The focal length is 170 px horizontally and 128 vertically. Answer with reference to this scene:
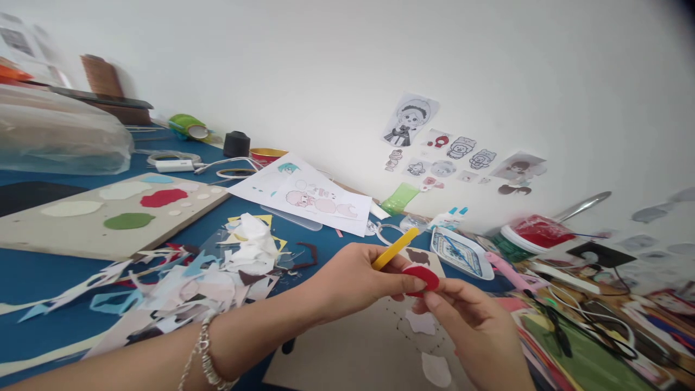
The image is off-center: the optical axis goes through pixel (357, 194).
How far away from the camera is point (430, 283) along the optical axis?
17.1 centimetres

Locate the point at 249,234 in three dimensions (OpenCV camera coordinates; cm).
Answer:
(-16.6, 8.1, 26.5)

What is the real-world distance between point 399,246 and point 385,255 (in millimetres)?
19

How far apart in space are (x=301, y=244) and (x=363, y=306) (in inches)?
7.58

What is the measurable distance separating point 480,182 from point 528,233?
0.767 feet

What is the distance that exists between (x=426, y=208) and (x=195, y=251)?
625mm

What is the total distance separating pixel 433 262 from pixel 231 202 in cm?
42.7

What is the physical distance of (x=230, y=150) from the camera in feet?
1.677

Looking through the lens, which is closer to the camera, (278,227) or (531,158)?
(278,227)

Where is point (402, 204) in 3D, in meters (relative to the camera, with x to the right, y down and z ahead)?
(0.129, 0.038, 0.503)

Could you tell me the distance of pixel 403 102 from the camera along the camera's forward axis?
450 mm

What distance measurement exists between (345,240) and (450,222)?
1.048 ft

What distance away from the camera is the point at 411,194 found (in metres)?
0.495

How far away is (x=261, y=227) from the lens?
0.276 metres

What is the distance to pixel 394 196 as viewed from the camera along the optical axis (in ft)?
1.644

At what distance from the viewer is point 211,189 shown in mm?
325

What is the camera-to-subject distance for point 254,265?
0.224 meters

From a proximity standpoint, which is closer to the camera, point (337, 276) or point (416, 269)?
point (337, 276)

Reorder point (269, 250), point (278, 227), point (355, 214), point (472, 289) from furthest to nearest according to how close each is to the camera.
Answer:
point (355, 214) → point (278, 227) → point (269, 250) → point (472, 289)

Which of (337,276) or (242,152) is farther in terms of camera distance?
(242,152)

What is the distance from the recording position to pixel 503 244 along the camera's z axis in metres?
0.561

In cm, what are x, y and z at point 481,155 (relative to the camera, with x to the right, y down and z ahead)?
(35.7, -15.0, 50.1)

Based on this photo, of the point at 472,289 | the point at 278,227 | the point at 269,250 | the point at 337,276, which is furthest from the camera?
the point at 278,227
